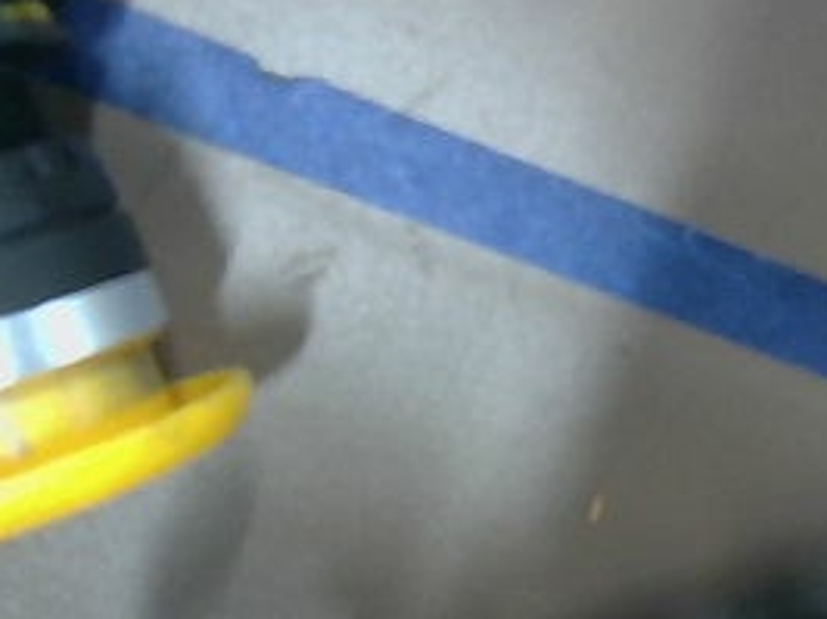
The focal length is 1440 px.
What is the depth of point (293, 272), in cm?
15.2
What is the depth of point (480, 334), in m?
0.155
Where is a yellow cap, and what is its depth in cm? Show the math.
Position in the image: (76, 437)
Edges: (18, 383), (65, 515)
Span in the image = √((65 - 18)² + (515 - 383)²) = 140 px
True span ≈ 1.2 cm
Distance = focal length × true span / span in the image = 1440 × 1.2 / 140 = 12.3 cm
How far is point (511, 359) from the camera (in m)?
0.156
